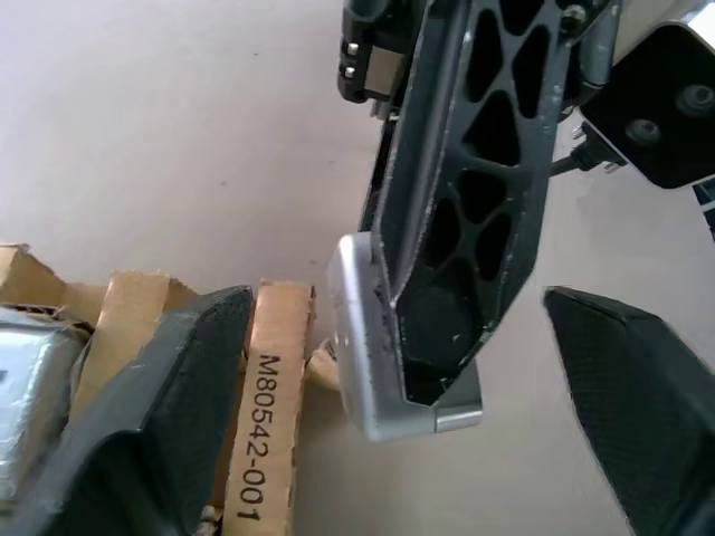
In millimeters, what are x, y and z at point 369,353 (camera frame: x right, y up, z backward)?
(2, -15, -80)

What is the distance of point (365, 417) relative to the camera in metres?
0.081

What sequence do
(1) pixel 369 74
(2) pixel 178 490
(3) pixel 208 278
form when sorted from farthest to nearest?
(3) pixel 208 278 > (1) pixel 369 74 > (2) pixel 178 490

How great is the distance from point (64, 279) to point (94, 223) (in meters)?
0.024

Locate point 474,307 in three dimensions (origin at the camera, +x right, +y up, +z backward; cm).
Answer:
(1.8, -0.6, -6.8)

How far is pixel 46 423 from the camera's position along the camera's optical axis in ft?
0.357

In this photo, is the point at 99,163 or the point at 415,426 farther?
the point at 99,163

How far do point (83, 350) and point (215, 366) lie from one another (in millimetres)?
69

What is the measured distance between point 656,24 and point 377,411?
0.325 feet

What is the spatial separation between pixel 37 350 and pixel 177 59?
0.153m

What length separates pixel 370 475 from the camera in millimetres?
148

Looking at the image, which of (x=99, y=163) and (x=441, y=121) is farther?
(x=99, y=163)

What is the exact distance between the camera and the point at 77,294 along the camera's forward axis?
0.148 meters

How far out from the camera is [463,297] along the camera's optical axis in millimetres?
70

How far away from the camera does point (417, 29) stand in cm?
8.5

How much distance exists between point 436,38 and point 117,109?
0.556 feet

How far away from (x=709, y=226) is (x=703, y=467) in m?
0.213

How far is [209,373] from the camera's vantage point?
0.245 feet

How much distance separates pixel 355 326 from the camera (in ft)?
0.267

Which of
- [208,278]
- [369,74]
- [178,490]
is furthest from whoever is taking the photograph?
[208,278]

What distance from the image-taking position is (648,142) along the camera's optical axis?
110mm

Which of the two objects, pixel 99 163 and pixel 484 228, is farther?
pixel 99 163

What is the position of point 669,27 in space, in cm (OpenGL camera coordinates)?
(6.5, 5.1, -9.1)
